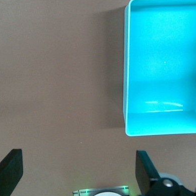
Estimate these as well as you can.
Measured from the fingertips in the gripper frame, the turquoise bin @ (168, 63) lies 8.6 inches to the right, 2.9 inches up and 14.6 inches forward.
